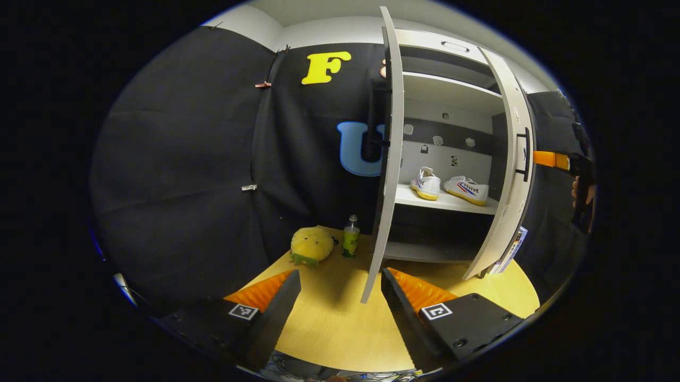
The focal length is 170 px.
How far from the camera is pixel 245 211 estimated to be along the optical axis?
2.722 ft

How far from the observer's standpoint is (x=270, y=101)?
2.642 feet

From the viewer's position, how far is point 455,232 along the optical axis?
0.594m

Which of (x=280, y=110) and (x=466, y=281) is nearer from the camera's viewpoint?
(x=466, y=281)

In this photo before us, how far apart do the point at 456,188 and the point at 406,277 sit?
0.552 m

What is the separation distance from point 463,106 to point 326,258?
3.074 ft

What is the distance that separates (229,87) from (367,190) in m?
0.936

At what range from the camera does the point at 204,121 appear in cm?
50.0

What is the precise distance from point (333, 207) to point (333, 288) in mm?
505

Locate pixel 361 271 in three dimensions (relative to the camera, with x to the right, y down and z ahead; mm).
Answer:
(81, 326, 550)

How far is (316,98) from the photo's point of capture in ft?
2.601

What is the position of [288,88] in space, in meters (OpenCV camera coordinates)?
(-0.301, -0.699, 0.794)

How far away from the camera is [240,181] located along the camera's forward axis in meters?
0.784

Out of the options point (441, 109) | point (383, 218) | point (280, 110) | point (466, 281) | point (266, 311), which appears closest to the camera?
point (266, 311)

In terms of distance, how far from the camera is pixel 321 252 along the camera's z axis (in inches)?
23.30

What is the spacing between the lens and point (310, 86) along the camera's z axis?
787 mm

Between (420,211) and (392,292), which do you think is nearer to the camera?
(392,292)

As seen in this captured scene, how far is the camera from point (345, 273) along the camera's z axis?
1.776 ft

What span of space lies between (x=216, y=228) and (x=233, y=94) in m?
0.766

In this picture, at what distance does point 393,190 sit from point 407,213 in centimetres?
56.6

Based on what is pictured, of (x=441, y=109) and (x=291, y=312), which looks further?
(x=441, y=109)

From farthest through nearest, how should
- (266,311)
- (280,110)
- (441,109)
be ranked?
(280,110) > (441,109) > (266,311)

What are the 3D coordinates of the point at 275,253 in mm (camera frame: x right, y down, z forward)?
(-427, 470, 1024)
